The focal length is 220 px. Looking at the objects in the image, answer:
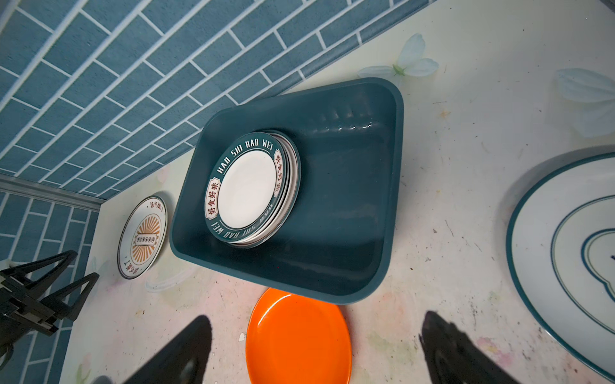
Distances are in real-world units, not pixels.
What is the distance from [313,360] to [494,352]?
0.191 meters

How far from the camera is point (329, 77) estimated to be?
402mm

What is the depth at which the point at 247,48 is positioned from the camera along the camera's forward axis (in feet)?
1.272

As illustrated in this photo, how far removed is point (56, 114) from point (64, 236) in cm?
39.3

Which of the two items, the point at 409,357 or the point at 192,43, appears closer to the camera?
the point at 409,357

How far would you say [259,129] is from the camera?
1.336ft

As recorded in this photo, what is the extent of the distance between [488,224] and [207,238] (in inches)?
16.37

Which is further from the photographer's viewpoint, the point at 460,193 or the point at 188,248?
the point at 188,248

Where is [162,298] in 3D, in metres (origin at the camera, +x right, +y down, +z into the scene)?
(-0.303, 0.184, 0.434)

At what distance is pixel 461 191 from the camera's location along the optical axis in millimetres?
255

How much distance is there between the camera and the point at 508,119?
10.01 inches

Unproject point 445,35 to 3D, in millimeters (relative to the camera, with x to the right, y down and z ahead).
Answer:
(197, -231, 322)

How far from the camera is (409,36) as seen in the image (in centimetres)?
34.8

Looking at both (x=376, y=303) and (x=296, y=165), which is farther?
(x=296, y=165)

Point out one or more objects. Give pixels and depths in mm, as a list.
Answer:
- orange plate (299, 335): 285 mm

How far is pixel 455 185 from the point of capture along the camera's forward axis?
259 millimetres

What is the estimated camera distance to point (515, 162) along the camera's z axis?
0.786ft

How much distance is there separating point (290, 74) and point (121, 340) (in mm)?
632
